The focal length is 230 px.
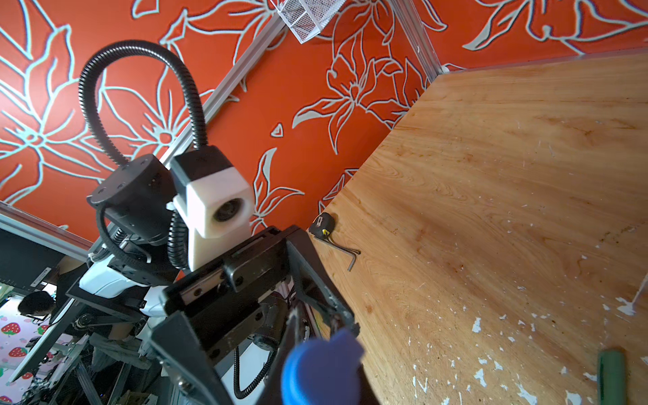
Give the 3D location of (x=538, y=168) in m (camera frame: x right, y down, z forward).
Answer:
(0.364, -0.041, 0.370)

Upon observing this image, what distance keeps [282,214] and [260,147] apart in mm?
215

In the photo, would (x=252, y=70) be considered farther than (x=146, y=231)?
Yes

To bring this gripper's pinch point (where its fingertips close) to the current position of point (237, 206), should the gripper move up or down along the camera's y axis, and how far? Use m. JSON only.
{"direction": "up", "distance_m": 0.044}

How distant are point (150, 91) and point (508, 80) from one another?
82.5 cm

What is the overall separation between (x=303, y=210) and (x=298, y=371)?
70.9 centimetres

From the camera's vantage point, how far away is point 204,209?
0.120 meters

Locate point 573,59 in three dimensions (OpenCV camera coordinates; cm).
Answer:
(49.9, -24.7, 43.9)

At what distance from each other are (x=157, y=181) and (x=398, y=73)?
2.469 ft

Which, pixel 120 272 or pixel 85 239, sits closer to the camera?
pixel 120 272

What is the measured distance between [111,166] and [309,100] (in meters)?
0.526

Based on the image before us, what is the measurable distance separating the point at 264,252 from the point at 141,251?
0.146 m

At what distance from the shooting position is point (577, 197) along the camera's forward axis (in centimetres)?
31.5

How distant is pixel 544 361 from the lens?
0.839 ft

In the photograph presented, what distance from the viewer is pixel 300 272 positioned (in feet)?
0.647

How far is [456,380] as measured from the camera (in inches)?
11.67

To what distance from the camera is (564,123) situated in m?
0.381

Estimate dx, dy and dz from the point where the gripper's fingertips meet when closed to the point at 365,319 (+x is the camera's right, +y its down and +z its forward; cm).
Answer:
(9.4, 16.9, 33.4)

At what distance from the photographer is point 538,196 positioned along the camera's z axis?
0.348 meters

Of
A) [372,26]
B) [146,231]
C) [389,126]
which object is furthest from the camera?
[389,126]

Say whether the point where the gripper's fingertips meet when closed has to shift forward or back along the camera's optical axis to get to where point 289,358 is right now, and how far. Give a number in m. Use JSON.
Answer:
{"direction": "back", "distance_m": 0.027}

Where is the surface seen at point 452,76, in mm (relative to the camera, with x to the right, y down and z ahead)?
(400, -331, 668)

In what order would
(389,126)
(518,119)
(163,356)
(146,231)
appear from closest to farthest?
(163,356), (146,231), (518,119), (389,126)

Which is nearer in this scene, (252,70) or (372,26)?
(252,70)

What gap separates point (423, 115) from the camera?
0.658 metres

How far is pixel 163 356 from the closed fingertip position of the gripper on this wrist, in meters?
0.109

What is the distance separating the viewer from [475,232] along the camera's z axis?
381 millimetres
